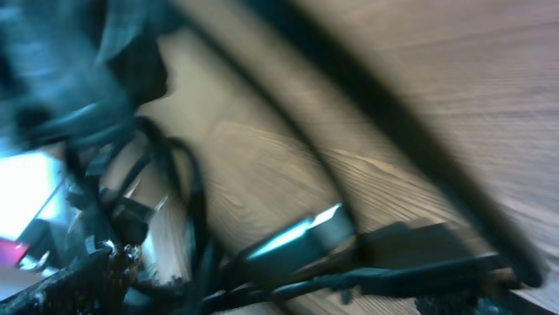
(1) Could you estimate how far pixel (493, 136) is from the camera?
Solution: Estimated at 288 mm.
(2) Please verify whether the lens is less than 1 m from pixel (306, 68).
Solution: Yes.
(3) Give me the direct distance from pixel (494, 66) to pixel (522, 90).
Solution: Roughly 53 mm.
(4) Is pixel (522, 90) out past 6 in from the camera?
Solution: Yes.
